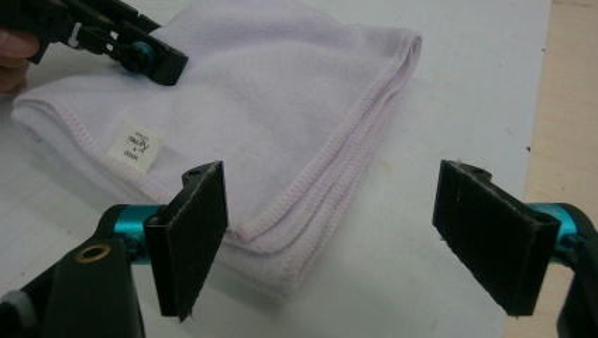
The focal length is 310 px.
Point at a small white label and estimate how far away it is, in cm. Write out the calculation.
Location: (133, 148)
Endpoints: (118, 136), (155, 157)
Size in the image = √((155 − 118)² + (157 − 136)²) = 43 px
Physical size ≈ 2.2 cm
Depth = focal length × physical size ÷ size in the image = 310 × 2.2 ÷ 43 = 15.9 cm
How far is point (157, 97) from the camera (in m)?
0.195
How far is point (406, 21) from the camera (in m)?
0.284
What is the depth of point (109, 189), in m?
0.165
